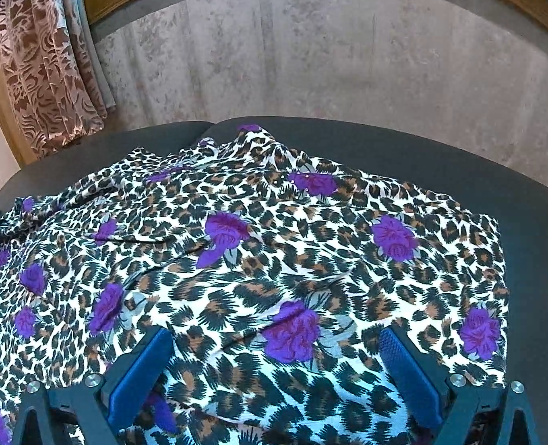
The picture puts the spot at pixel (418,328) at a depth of 118mm.
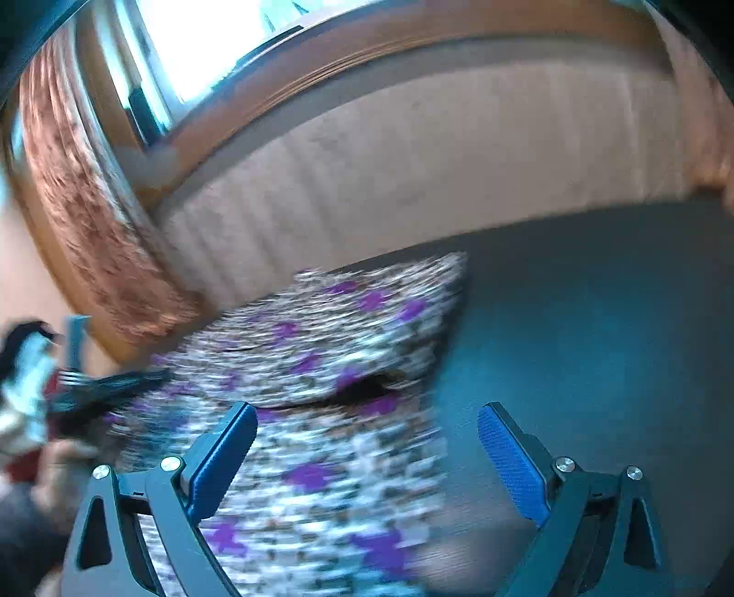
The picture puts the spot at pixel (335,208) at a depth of 486mm.
